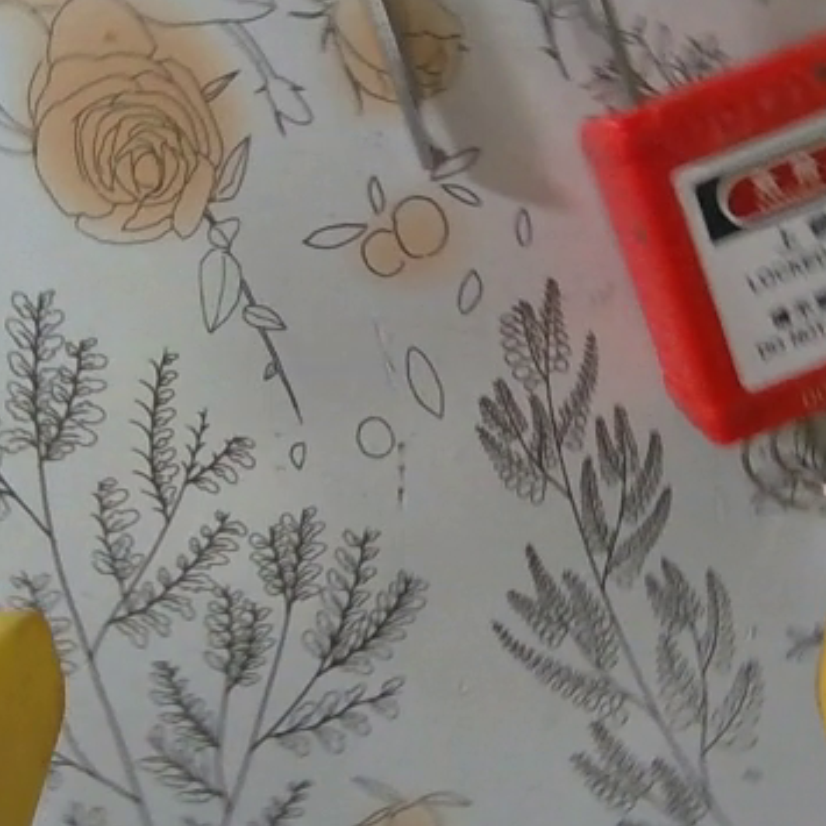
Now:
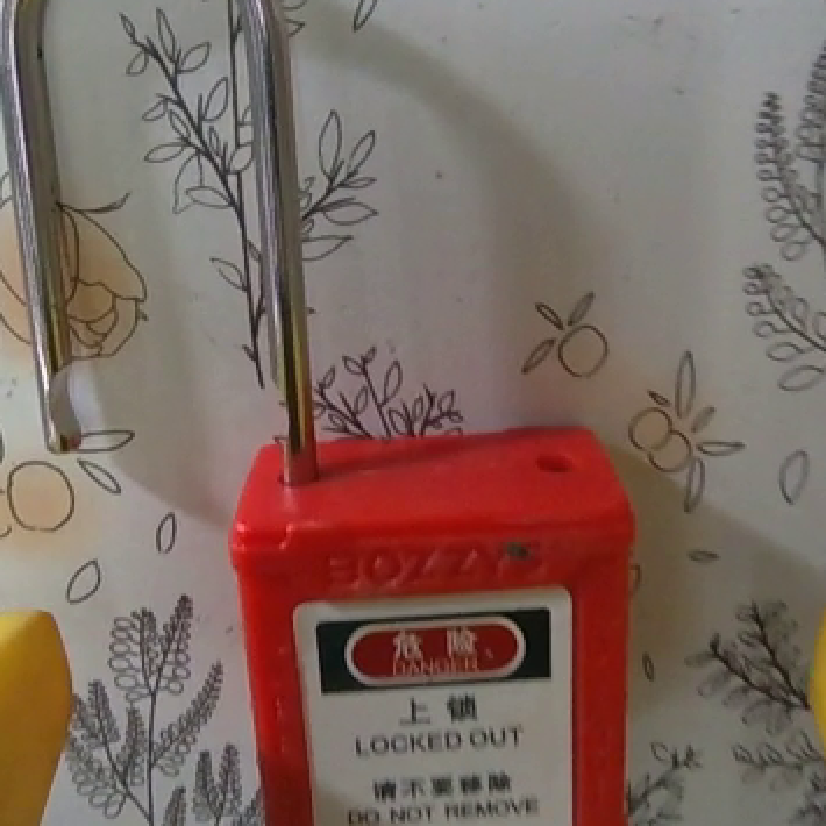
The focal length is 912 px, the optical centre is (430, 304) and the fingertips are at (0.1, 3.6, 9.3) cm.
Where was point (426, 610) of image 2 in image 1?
[771, 148]
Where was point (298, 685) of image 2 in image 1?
[692, 244]
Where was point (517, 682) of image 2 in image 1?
out of view
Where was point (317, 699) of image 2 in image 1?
[709, 252]
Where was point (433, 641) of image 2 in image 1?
[785, 174]
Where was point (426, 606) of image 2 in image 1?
[770, 143]
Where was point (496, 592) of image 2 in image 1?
[819, 114]
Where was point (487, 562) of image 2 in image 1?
[805, 89]
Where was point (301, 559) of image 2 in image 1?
[667, 130]
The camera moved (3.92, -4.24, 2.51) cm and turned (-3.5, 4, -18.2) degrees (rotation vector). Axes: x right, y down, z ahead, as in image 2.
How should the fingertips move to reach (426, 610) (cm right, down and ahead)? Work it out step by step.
Same point in image 1: (771, 148)
Lens distortion: small
With the camera's turn undone = (771, 148) rotated by (3.5, -4, 18.2) degrees = (743, 199)
Shift in y = 199 - 610 = -411 px
Pixels from centre = 199 - 304 = -105 px
Depth = (focal length · move down - pixels from centre · move ahead) / shift = (912 · (-4.24) - (-105) · 2.51) / (-411) = (-3866.88 - (-263.55)) / (-411) = -3603.33 / (-411) = 8.8 cm
Right of the camera = (x - centre x) · depth / focal length = (426 - 430) · 8.8 / 912 = 0.0 cm
Down from the camera = (y - centre y) · depth / focal length = (610 - 304) · 8.8 / 912 = 3.0 cm
Offset = (right, down, depth) - fingertips = (0.0, 3.0, 8.8) - (0.1, 3.6, 9.3) = (-0.1, -0.6, -0.5) cm
Would the fingertips close on that exact spot? yes
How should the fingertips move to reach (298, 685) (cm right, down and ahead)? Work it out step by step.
Same point in image 1: (692, 244)
Lens distortion: small
With the camera's turn undone = (692, 244) rotated by (3.5, -4, 18.2) degrees = (640, 264)
Shift in y = 264 - 685 = -421 px
Pixels from centre = 264 - 304 = -40 px
Depth = (focal length · move down - pixels from centre · move ahead) / shift = (912 · (-4.24) - (-40) · 2.51) / (-421) = (-3866.88 - (-100.4)) / (-421) = -3766.48 / (-421) = 8.9 cm
Right of the camera = (x - centre x) · depth / focal length = (298 - 430) · 8.9 / 912 = -1.3 cm
Down from the camera = (y - centre y) · depth / focal length = (685 - 304) · 8.9 / 912 = 3.7 cm
Offset = (right, down, depth) - fingertips = (-1.3, 3.7, 8.9) - (0.1, 3.6, 9.3) = (-1.4, 0.1, -0.4) cm
Would the fingertips close on that exact spot? yes
